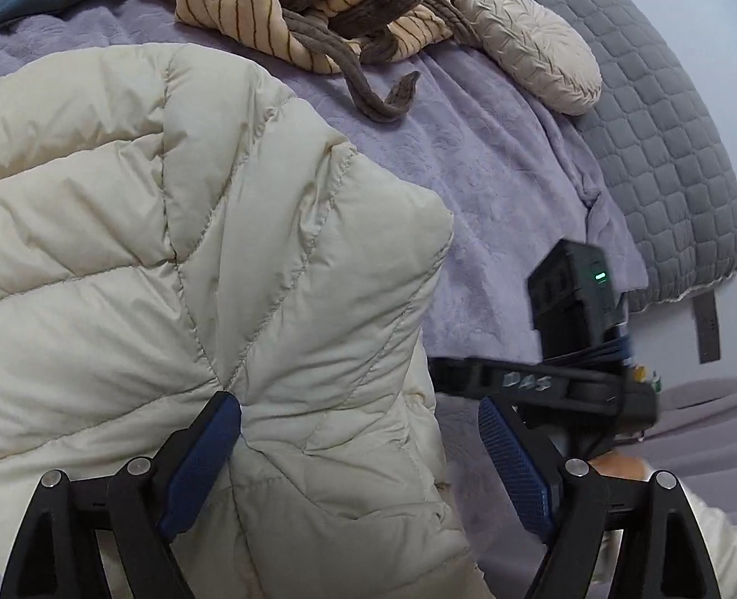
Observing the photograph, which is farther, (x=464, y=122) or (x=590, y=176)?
(x=590, y=176)

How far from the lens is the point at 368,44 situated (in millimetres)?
334

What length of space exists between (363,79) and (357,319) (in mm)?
288

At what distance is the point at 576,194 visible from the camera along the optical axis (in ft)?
1.611

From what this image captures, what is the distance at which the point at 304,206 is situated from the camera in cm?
11.0

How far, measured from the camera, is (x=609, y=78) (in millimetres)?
538

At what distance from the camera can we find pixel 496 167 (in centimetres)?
43.2

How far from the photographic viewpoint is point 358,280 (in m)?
0.106

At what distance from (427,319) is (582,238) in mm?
339

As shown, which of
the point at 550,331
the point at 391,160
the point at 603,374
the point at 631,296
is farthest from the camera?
the point at 631,296

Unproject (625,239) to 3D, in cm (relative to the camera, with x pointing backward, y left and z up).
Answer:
(-49.5, -47.3, 11.0)

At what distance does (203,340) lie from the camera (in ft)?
0.392

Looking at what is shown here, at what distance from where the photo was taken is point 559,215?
1.491ft

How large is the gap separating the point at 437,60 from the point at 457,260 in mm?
352

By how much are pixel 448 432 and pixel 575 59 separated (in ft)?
2.158

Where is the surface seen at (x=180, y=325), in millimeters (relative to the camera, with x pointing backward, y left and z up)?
(-113, 69, -10)

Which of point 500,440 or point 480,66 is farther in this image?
point 480,66

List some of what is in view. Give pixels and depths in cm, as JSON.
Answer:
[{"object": "purple bedspread", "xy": [501, 167], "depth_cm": 43.5}, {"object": "cream puffer jacket", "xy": [178, 268], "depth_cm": 11.6}, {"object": "pillow", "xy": [530, 45], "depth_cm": 39.9}]
